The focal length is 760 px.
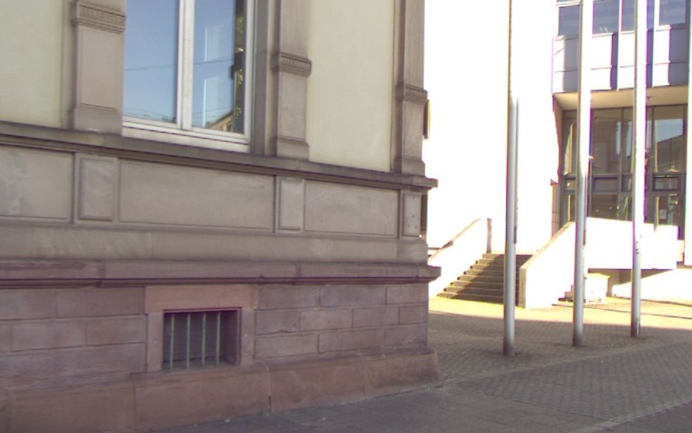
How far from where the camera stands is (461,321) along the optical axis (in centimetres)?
1403

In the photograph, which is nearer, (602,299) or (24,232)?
(24,232)

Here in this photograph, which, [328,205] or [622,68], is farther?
[622,68]

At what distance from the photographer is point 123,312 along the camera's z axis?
5.24 meters

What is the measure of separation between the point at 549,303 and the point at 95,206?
47.0 feet

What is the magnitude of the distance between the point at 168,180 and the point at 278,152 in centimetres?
106

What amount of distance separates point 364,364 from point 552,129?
19.5 m

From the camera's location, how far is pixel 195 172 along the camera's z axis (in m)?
5.80

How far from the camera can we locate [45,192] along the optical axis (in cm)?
492

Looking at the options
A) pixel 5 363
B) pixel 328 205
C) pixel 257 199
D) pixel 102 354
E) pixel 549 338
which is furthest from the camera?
pixel 549 338

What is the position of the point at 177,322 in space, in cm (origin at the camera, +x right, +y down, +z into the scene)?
(-130, 79, 570)

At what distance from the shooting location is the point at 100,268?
5.05m

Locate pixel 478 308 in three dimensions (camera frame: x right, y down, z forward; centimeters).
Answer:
(282, 191, 1654)

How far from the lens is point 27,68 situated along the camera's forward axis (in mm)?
4898

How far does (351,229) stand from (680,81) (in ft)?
66.0

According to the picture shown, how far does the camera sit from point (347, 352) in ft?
22.5

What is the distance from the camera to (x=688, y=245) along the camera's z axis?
23.2m

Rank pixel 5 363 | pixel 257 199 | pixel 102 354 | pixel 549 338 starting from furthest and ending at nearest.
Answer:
pixel 549 338
pixel 257 199
pixel 102 354
pixel 5 363

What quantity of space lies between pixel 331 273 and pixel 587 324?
28.7 ft

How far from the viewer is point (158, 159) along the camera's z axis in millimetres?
5587

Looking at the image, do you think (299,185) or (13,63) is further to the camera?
(299,185)

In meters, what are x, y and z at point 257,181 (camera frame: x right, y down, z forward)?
(-0.74, -0.28, 6.24)

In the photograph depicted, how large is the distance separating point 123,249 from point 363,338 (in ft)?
8.64
